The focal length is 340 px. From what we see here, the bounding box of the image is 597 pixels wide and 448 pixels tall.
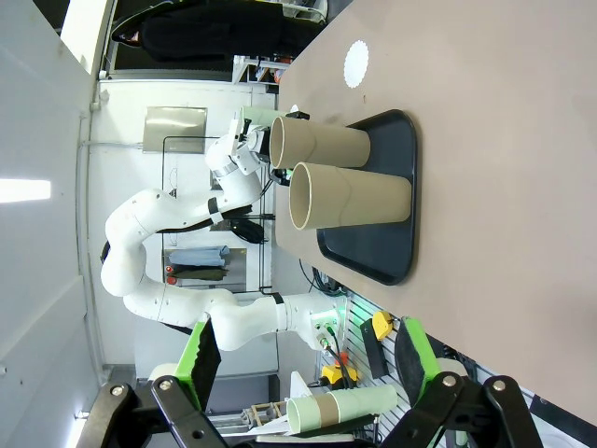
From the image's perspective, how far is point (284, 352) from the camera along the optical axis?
4143 mm

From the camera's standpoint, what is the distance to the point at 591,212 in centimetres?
20.9

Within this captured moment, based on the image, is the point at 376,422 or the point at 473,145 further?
the point at 376,422

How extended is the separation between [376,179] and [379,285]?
0.189 meters

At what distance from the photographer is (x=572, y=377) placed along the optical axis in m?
0.215

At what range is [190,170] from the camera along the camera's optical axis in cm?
394.0

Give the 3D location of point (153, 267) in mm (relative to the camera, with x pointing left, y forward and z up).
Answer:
(1774, 3825, -406)

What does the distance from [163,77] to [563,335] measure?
14.873 ft

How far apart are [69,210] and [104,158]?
0.820 meters

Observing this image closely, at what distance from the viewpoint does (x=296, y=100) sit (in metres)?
0.927

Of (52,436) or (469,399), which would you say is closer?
(469,399)

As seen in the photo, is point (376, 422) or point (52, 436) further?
point (52, 436)

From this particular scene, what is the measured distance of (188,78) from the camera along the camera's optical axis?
3.854 meters

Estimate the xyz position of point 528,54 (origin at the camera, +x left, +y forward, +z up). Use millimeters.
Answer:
(-227, 250, 178)

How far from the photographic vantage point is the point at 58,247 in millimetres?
2903

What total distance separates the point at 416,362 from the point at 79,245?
4.299 metres

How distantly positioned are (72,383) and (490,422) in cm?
415.6

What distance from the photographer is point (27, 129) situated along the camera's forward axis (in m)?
2.093

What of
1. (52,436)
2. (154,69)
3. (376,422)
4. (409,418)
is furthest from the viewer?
(154,69)

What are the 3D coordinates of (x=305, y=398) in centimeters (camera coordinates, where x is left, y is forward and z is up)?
(-1.0, 67.5, -35.4)

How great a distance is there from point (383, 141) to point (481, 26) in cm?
24.6

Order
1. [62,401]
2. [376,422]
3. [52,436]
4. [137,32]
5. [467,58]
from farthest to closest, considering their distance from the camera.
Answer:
[62,401], [52,436], [137,32], [376,422], [467,58]

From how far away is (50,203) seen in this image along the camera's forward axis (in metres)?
2.709
